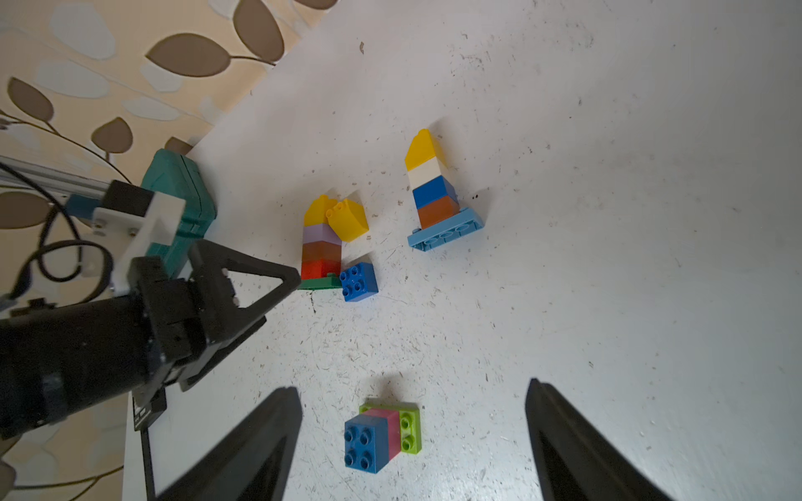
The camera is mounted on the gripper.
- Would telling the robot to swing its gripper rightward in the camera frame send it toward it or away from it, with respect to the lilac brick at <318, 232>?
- Away from it
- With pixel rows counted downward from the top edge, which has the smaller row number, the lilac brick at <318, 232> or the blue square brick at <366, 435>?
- The lilac brick
